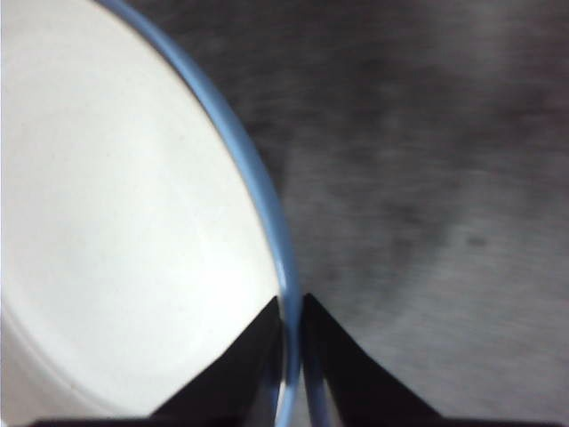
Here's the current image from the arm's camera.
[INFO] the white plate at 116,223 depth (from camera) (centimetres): 16.1
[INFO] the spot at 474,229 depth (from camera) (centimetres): 15.3
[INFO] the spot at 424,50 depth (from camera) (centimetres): 14.6
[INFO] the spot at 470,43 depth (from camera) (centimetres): 13.9
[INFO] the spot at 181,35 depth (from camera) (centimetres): 19.7
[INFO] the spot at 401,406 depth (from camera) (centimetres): 6.8
